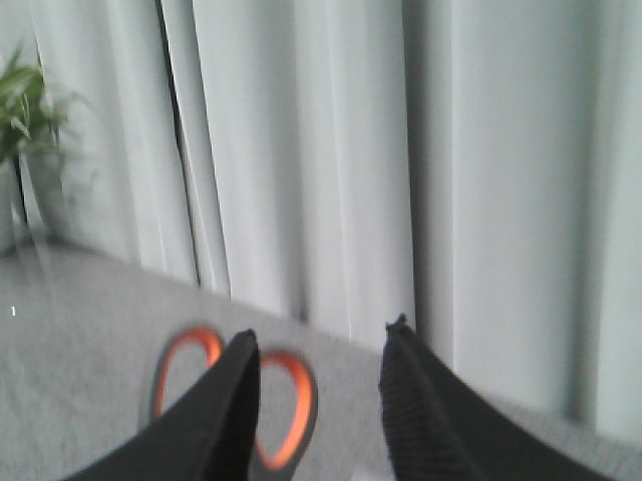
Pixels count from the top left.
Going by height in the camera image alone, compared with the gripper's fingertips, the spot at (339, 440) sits lower.
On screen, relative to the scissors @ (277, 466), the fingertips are higher.
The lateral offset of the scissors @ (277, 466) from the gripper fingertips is 0.7 inches left.
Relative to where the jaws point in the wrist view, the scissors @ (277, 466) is 3.2 inches down.
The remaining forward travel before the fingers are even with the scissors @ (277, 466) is 1.9 inches.
